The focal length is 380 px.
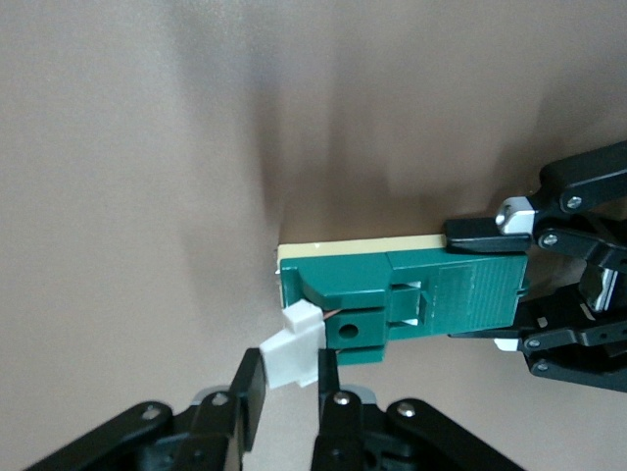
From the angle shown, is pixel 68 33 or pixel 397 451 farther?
pixel 68 33

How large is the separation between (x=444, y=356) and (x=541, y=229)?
10.8 cm

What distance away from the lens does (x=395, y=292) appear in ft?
0.58

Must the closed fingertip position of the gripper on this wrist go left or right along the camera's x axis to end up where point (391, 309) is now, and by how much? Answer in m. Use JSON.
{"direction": "right", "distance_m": 0.047}

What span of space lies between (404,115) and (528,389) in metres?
0.21

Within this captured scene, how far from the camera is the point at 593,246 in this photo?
16.4 cm

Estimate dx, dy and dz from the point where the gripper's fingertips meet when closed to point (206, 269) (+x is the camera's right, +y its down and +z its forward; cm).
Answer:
(-4.7, -4.3, 3.7)

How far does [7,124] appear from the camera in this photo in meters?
0.17

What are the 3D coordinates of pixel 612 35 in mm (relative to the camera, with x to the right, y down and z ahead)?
(130, -88, 165)

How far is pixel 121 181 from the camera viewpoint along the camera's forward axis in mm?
178

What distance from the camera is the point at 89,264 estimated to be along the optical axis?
19.6 cm

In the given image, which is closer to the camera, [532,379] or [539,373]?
[539,373]

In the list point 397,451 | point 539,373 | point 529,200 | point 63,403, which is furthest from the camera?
point 63,403

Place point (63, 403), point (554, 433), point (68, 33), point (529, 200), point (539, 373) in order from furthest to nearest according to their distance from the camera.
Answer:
point (554, 433), point (63, 403), point (539, 373), point (529, 200), point (68, 33)

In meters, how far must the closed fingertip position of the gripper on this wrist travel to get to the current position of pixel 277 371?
0.01

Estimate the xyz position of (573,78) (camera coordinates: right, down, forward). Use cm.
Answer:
(11.8, -7.3, 17.2)

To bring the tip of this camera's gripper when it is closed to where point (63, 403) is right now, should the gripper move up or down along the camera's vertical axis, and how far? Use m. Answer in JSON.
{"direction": "down", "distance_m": 0.045}

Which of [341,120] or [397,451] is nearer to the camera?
[397,451]

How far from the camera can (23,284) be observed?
199mm

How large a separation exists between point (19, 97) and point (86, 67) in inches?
1.31

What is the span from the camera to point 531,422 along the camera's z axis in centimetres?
27.2

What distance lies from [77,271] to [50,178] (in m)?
0.05

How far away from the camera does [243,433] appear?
0.12 metres

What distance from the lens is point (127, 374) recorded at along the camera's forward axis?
0.23 metres

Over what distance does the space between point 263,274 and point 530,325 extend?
0.475 ft

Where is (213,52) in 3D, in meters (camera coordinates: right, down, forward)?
(-0.043, -0.077, 0.158)

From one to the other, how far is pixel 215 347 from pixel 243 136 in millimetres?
125
